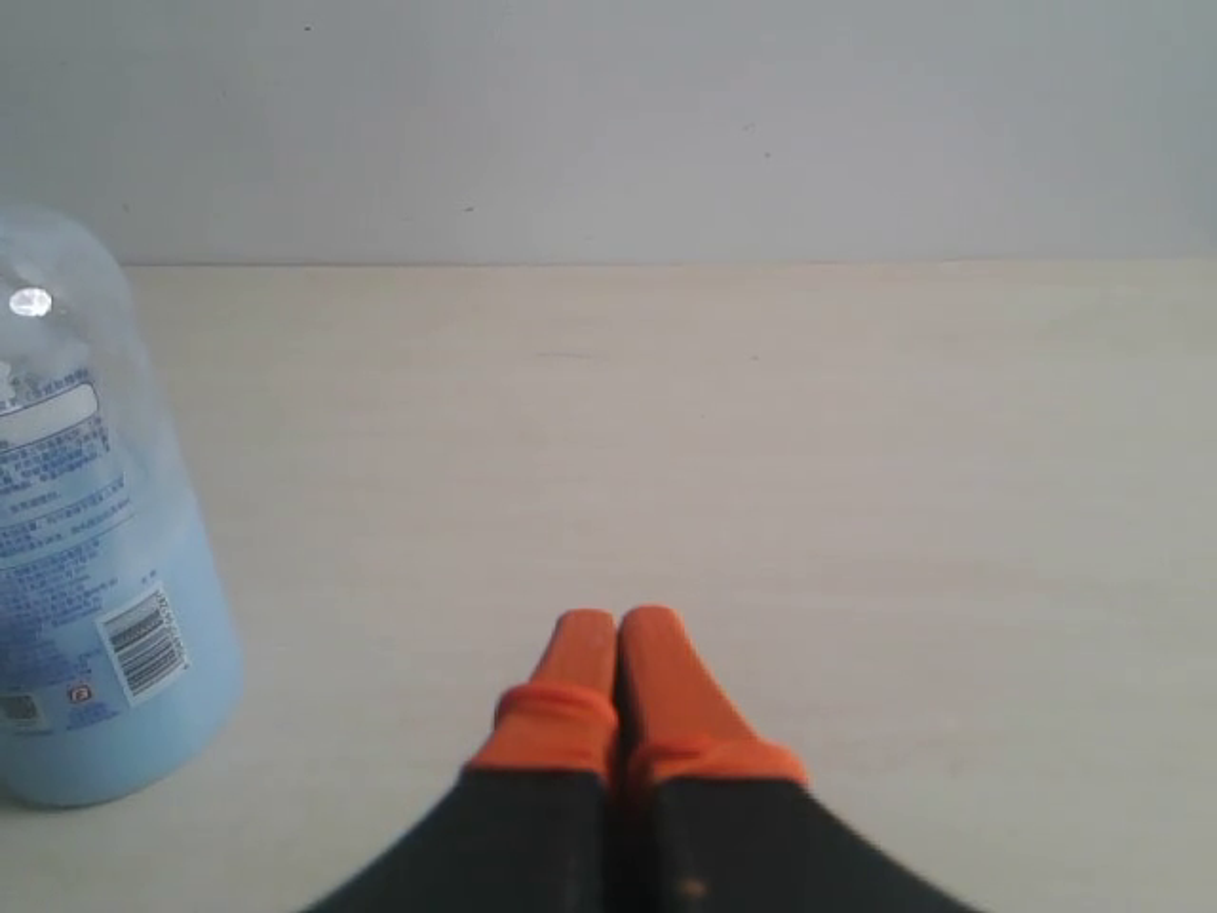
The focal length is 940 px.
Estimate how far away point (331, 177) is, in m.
0.666
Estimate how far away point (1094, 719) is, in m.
0.335
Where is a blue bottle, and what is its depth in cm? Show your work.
Pixel: (120, 655)
Opposite edges: (120, 271), (120, 794)
Size in pixels = 794 − 271 = 523 px
Real size ≈ 16.9 cm
Depth = focal length × real size / size in pixels = 940 × 16.9 / 523 = 30.4 cm
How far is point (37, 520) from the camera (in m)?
0.252
